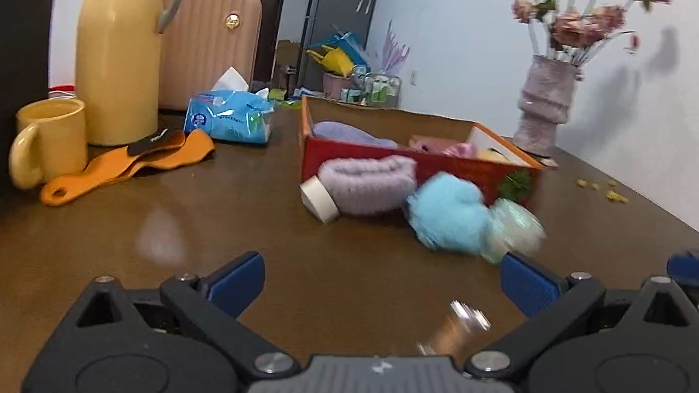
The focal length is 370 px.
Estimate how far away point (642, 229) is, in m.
0.540
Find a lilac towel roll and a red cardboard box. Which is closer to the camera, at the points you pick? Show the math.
Lilac towel roll: at (364, 187), depth ≈ 37.6 cm
Red cardboard box: at (513, 180), depth ≈ 48.8 cm
Depths: 37.6 < 48.8
Closer: lilac towel roll
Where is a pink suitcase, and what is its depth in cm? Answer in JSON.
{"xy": [212, 34], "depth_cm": 56.1}
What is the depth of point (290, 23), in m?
4.509
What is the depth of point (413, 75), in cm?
219.7
